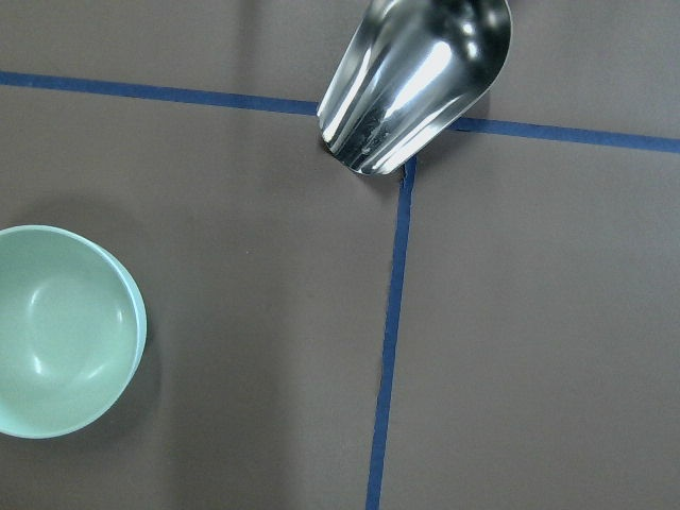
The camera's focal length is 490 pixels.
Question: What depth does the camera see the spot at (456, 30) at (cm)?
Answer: 33.2

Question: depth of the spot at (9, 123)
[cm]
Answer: 36.6

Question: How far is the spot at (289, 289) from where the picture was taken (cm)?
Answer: 36.6

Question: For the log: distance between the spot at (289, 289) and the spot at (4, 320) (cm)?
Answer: 20.7

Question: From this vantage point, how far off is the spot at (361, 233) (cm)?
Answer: 36.5

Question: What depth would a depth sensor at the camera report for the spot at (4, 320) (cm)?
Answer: 35.5

